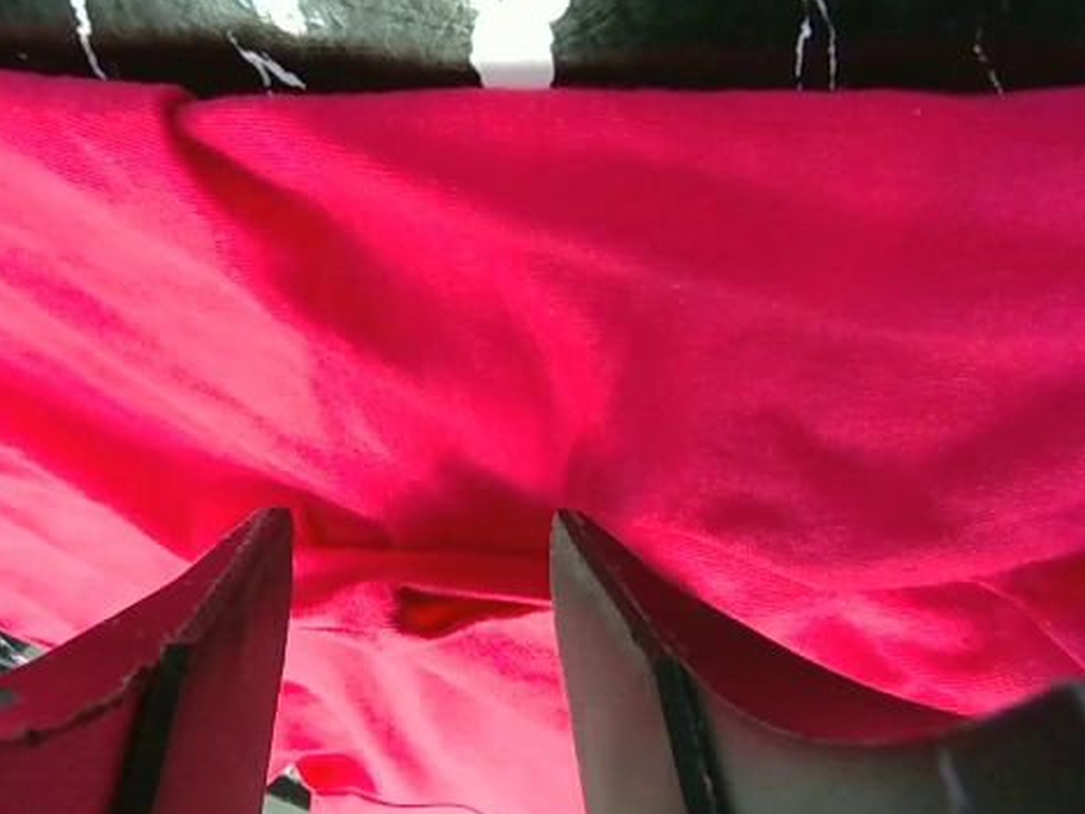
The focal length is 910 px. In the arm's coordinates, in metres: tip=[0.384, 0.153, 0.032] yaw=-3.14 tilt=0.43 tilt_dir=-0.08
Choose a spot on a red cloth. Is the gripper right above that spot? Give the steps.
Red cloth: at (15, 328)
Spot straight below the gripper: (455, 458)
Gap right in the image ≈ -0.106 m
Gap up in the image ≈ -0.011 m (measured in the arm's xy plane; from this camera angle, the point appears above the landing spot)
Image right, in the arm's axes = (cos(yaw), sin(yaw)) = (cos(-3.14), sin(-3.14)) = (-1.000, -0.002)
Image up, in the arm's axes = (-sin(yaw), cos(yaw)) = (0.002, -1.000)
Move = gap right × image right + gap up × image up = -0.106 × (-1.000, -0.002) + (-0.011) × (0.002, -1.000) = (0.106, 0.011) m
Target = tip + move = (0.384, 0.153) + (0.106, 0.011) = (0.490, 0.164) m
Length of the move = √(0.106² + 0.011²) = 0.107 m
Lined up (within 0.02 m)? 0.107 ≥ 0.02, so no
